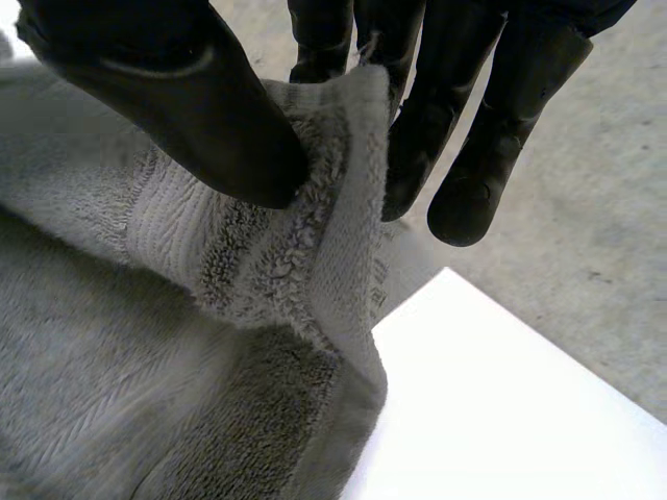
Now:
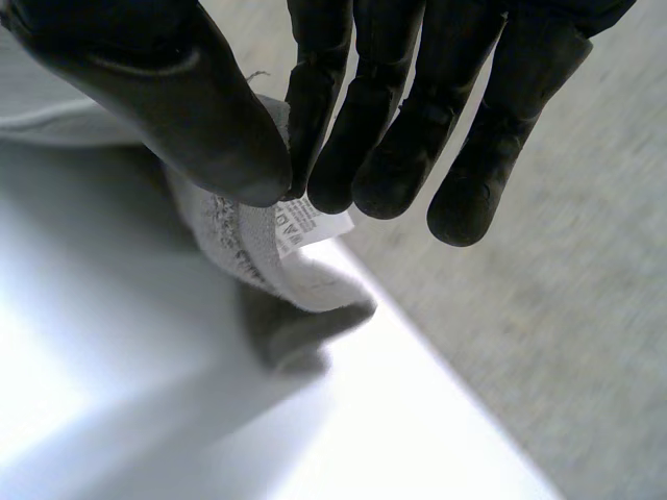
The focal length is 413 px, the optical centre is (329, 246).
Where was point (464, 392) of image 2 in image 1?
[557, 352]
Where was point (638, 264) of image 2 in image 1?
out of view
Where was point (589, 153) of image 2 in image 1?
[648, 72]
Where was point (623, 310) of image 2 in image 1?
out of view
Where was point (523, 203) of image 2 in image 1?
[583, 142]
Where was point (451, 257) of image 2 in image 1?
[515, 215]
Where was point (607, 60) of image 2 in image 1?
out of view
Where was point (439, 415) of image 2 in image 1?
[543, 379]
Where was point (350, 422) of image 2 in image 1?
[466, 399]
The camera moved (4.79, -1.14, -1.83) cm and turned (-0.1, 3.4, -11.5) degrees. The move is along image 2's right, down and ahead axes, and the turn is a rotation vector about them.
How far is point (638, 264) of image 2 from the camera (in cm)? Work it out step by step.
In image 1: out of view, so can't triangulate
Depth ≈ 49.4 cm
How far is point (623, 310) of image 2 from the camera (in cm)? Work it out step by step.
In image 1: out of view, so can't triangulate
Depth ≈ 50.3 cm
